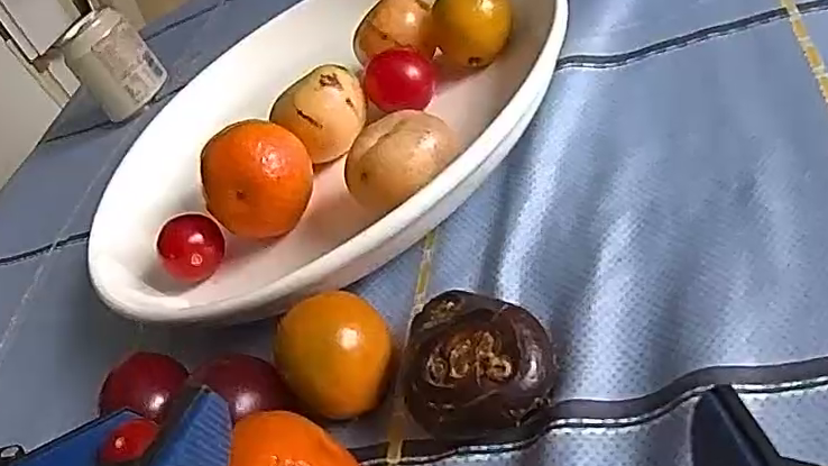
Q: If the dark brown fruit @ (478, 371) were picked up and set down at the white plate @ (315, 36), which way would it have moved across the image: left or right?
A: left
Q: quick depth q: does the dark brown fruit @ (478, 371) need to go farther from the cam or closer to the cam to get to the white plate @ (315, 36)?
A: farther
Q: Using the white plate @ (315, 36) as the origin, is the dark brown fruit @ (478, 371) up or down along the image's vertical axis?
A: down
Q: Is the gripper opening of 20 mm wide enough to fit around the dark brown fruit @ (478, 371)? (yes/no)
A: no
